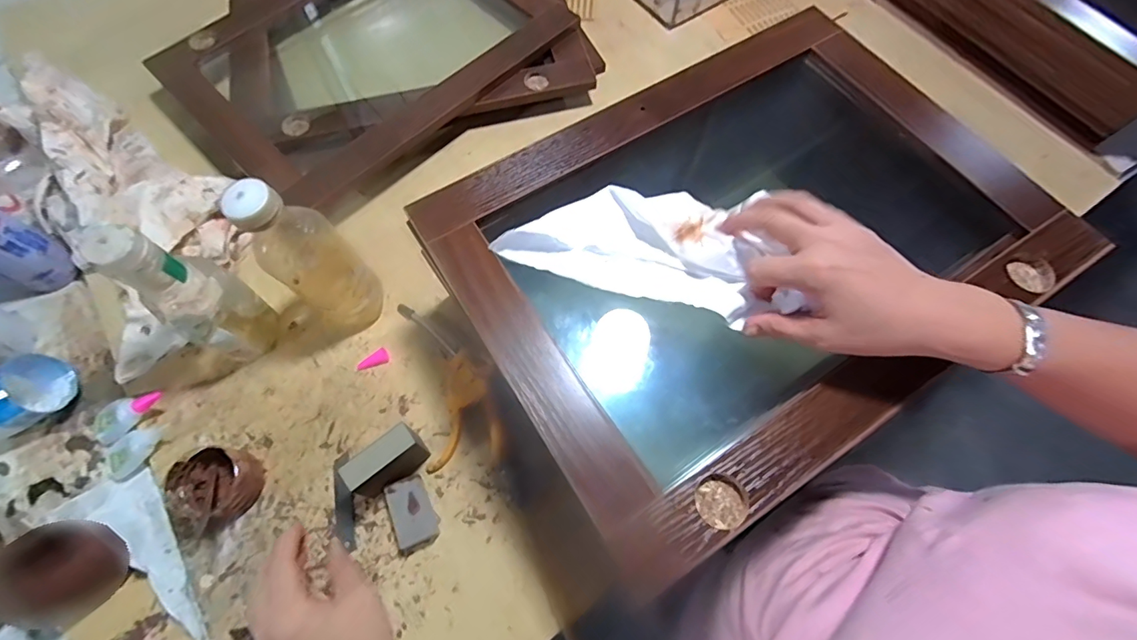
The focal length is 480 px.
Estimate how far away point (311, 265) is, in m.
0.44
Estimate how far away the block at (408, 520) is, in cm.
47.5
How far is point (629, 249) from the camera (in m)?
0.37
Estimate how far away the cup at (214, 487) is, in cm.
47.3
